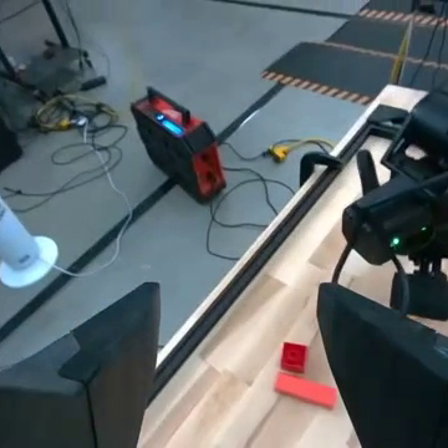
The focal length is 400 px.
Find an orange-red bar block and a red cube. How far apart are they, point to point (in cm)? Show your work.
Orange-red bar block: at (304, 390), depth: about 51.6 cm
Red cube: at (295, 350), depth: about 54.5 cm
Offset in the image plane: about 4.3 cm
Depth offset = 54.5 - 51.6 = 2.9 cm
Distance = sqrt(offset in the image plane^2 + depth offset^2) = sqrt(4.3^2 + 2.9^2) = 5.2 cm
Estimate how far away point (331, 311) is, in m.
0.10
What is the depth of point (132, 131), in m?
2.55
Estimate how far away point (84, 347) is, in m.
0.07
